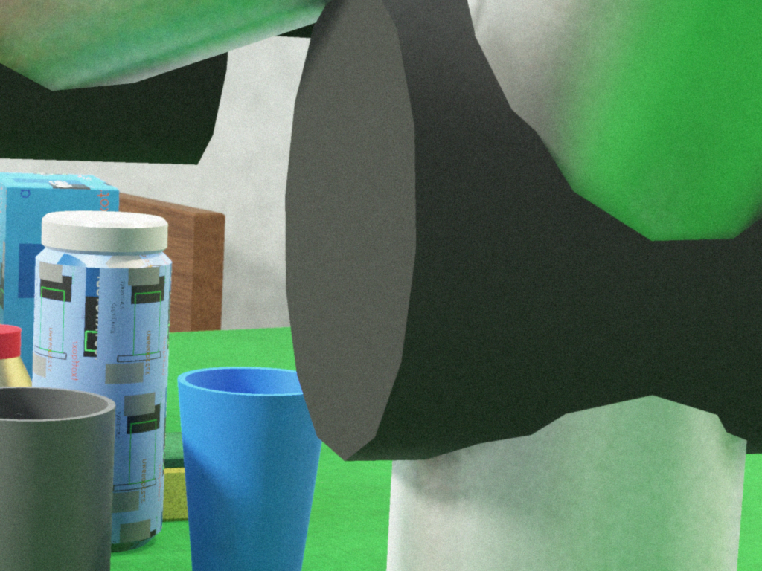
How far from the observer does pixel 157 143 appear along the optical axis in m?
0.476

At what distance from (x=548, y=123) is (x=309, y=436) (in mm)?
444

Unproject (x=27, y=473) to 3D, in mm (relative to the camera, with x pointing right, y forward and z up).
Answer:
(-142, 711, -76)

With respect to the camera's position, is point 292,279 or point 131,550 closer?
point 292,279

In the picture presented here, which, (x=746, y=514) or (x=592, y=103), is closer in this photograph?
(x=592, y=103)

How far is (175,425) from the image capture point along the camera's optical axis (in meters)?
1.105

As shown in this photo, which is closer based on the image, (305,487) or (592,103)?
(592,103)

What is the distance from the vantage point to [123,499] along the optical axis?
0.812 metres

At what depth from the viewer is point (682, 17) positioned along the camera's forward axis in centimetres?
30.1

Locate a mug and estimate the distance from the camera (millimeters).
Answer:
(56, 479), 716 millimeters

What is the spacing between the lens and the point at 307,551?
33.02 inches

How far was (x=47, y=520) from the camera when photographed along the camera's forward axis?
71.6 cm

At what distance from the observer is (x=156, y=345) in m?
0.815

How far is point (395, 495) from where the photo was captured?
38.5 cm

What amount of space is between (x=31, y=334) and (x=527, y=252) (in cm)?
66.4

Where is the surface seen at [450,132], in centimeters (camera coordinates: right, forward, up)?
(1.3, 32.4, 2.8)

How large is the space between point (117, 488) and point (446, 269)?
0.513m
